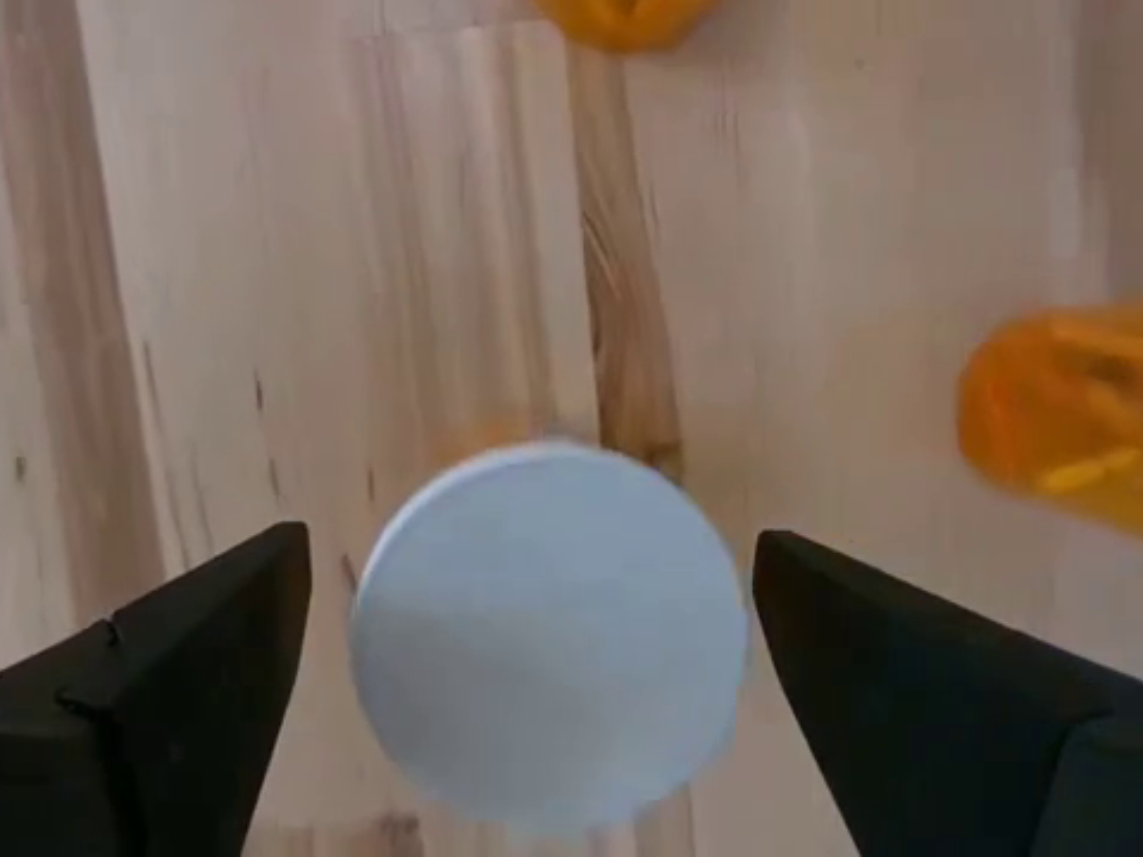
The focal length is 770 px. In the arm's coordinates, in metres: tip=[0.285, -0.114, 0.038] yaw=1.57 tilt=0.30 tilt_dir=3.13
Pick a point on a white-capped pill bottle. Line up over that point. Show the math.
White-capped pill bottle: at (546, 632)
Spot straight below the gripper: (545, 570)
Gap right in the image ≈ -0.002 m
Gap up in the image ≈ -0.002 m
Image right, in the arm's axes = (cos(yaw), sin(yaw)) = (cos(1.57), sin(1.57)) = (0.001, 1.000)
Image up, in the arm's axes = (-sin(yaw), cos(yaw)) = (-1.000, 0.001)
Move = gap right · image right + gap up · image up = -0.002 · (0.001, 1.000) + (-0.002) · (-1.000, 0.001) = (0.002, -0.002) m
Goal = tip + move = (0.285, -0.114) + (0.002, -0.002) = (0.287, -0.116) m
Length of the move = √(0.002² + (-0.002)²) = 0.003 m
Lined up before moving (within 0.02 m)? 0.003 < 0.02, so yes
